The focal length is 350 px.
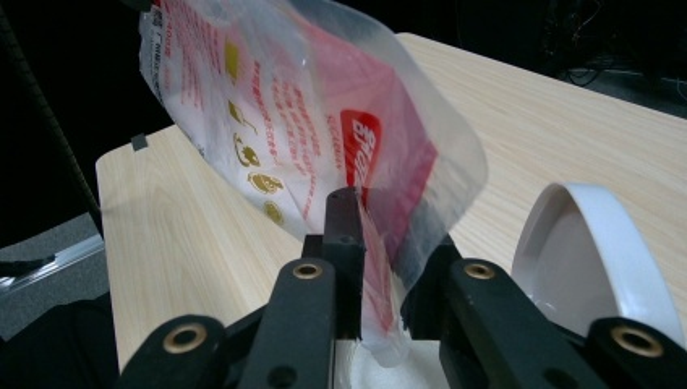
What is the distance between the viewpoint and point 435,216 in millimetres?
77

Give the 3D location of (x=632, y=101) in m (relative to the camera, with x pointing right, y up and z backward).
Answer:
(1.159, 0.370, -1.398)

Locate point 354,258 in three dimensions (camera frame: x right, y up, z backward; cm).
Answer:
(0.2, -1.4, -7.7)

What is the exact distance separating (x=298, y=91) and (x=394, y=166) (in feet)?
0.136

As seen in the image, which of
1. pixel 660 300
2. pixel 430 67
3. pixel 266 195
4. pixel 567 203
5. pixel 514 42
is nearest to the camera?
pixel 660 300

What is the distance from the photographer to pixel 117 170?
1.599 feet

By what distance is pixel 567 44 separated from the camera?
5.114 feet

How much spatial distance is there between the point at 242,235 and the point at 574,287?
0.301m

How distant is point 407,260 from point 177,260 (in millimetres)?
329

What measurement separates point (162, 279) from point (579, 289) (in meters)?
0.337

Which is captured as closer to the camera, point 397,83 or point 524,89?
point 397,83

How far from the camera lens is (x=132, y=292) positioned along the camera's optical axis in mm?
330

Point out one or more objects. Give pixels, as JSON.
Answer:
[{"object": "hinged lid", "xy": [595, 260]}]

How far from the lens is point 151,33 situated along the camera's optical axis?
0.165m

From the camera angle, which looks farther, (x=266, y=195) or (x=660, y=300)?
(x=266, y=195)

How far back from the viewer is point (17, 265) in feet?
3.760

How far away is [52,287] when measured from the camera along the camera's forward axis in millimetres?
1125

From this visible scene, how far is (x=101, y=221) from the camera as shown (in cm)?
42.0
